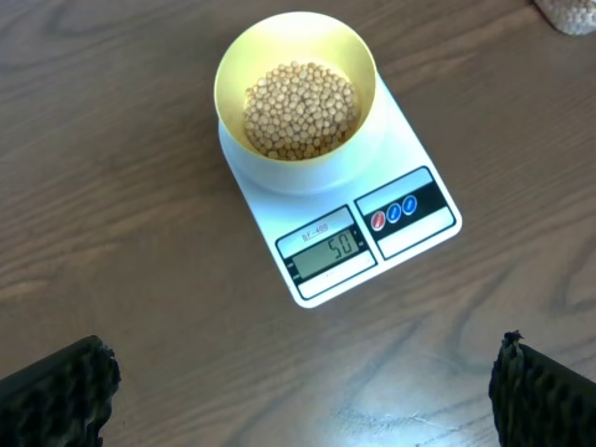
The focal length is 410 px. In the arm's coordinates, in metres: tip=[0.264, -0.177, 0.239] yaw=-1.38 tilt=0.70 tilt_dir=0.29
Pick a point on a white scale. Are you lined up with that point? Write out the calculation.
White scale: pixel (342, 234)
Where the gripper would land if it went straight down: (328, 334)
Offset right in the image ≈ 0.012 m
Offset up in the image ≈ 0.079 m
Image right, in the arm's axes = (cos(yaw), sin(yaw)) = (cos(-1.38), sin(-1.38)) = (0.190, -0.982)
Image up, in the arm's axes = (-sin(yaw), cos(yaw)) = (0.982, 0.190)
Move = offset right · image right + offset up · image up = 0.012 · (0.190, -0.982) + 0.079 · (0.982, 0.190) = (0.080, 0.003) m
New position = tip + move = (0.264, -0.177) + (0.080, 0.003) = (0.344, -0.174) m
Distance to move = √(0.080² + 0.003²) = 0.080 m
Lined up (within 0.02 m)? 0.080 ≥ 0.02, so no
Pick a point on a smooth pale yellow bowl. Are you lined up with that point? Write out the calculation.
Smooth pale yellow bowl: pixel (306, 37)
Where the gripper would land if it went straight down: (328, 334)
Offset right in the image ≈ -0.015 m
Offset up in the image ≈ 0.226 m
Image right, in the arm's axes = (cos(yaw), sin(yaw)) = (cos(-1.38), sin(-1.38)) = (0.190, -0.982)
Image up, in the arm's axes = (-sin(yaw), cos(yaw)) = (0.982, 0.190)
Move = offset right · image right + offset up · image up = -0.015 · (0.190, -0.982) + 0.226 · (0.982, 0.190) = (0.219, 0.058) m
New position = tip + move = (0.264, -0.177) + (0.219, 0.058) = (0.483, -0.119) m
Distance to move = √(0.219² + 0.058²) = 0.227 m
Lined up (within 0.02 m)? 0.227 ≥ 0.02, so no
